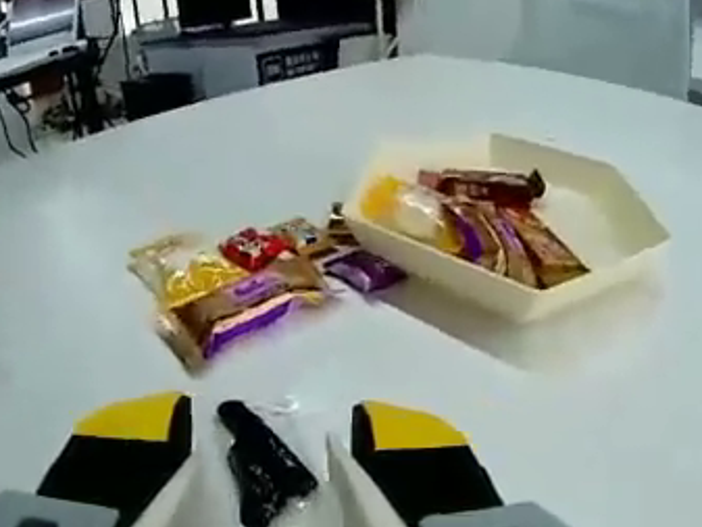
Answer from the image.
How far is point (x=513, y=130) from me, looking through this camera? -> 18.8 in
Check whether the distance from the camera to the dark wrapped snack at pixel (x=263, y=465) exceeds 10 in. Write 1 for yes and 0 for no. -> 0
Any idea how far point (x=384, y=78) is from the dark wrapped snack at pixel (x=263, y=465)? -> 29.8 in
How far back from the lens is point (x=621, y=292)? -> 8.8 in
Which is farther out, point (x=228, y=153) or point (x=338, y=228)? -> Point (x=228, y=153)
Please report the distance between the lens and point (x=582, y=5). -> 75.2 in
